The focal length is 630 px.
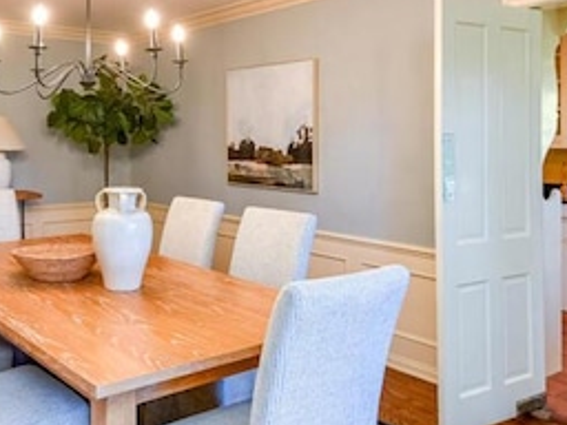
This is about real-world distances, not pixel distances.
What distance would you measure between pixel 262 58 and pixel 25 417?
3.04 metres

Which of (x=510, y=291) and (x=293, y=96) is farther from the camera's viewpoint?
(x=293, y=96)

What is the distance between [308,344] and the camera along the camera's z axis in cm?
149

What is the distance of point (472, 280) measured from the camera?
3.03 m

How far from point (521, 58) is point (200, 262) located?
70.2 inches

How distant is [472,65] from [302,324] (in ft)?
6.22

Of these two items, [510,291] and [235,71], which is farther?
[235,71]

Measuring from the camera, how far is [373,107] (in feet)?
12.3

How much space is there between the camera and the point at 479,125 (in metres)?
3.01

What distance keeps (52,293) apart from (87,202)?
3322 mm

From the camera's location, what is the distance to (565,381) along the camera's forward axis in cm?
388

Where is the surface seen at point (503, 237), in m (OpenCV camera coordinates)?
(0.97, 0.09, 3.16)

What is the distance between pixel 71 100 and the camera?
471 cm

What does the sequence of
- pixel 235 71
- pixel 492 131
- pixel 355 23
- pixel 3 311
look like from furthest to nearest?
pixel 235 71 → pixel 355 23 → pixel 492 131 → pixel 3 311

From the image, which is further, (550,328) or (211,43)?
(211,43)

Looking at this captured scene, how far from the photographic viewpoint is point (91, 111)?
4.75 meters

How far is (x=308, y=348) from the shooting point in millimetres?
1496

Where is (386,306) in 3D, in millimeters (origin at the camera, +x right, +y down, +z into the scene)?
(231, 216, 1631)

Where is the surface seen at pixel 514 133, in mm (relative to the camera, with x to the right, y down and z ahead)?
(1048, -388, 3183)

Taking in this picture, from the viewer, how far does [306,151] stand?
4099mm

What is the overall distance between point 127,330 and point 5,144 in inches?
126

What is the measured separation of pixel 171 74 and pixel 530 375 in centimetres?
331

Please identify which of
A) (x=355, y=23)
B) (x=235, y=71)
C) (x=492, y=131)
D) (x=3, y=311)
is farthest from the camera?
(x=235, y=71)
